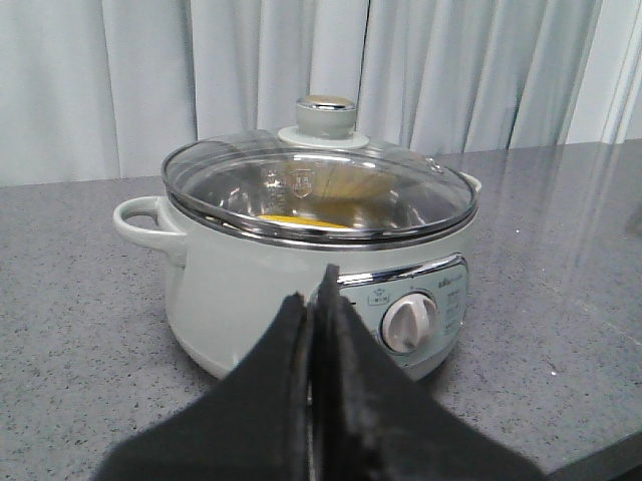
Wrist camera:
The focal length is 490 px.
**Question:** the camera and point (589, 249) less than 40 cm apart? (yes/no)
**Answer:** No

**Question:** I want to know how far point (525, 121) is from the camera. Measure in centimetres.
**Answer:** 106.0 cm

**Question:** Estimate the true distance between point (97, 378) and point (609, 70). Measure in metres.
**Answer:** 1.174 m

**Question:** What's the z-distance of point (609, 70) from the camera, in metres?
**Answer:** 1.098 m

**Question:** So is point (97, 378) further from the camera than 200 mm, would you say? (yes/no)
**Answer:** Yes

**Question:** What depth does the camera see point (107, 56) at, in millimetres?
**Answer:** 685 mm

